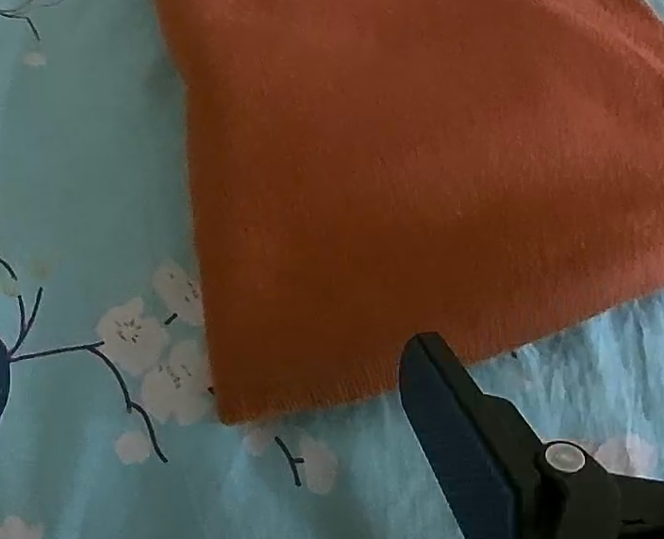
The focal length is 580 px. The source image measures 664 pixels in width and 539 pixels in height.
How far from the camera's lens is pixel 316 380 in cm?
16.5

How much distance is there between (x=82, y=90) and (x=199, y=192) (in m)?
0.11

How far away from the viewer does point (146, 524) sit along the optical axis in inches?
6.26

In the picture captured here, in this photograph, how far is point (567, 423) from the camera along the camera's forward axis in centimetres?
17.7

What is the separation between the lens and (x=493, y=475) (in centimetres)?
8.6

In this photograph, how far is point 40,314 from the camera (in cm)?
19.1

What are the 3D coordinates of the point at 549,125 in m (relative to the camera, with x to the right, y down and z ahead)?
(0.079, -0.048, 0.195)

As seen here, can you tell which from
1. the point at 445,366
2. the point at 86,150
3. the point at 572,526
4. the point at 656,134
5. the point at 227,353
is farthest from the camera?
the point at 86,150

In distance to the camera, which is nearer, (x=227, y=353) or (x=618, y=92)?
(x=227, y=353)

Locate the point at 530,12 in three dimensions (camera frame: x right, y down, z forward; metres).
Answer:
(0.087, -0.101, 0.216)

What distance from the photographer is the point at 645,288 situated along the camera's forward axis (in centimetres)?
18.1

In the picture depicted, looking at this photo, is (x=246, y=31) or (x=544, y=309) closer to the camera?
(x=544, y=309)

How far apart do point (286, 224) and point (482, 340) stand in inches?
2.71

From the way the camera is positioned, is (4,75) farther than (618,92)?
Yes

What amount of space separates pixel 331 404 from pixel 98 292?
0.09 metres

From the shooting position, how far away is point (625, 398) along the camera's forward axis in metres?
0.18

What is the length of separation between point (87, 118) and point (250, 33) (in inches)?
3.47

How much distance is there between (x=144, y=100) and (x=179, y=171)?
0.05 metres

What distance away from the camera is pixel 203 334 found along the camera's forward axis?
189 mm

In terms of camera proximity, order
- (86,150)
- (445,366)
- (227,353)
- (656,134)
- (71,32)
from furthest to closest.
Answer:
(71,32)
(86,150)
(656,134)
(227,353)
(445,366)

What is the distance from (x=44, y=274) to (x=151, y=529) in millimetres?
102

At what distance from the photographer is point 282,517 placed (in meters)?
0.16

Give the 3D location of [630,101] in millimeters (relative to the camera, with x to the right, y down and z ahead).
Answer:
(122, -60, 205)
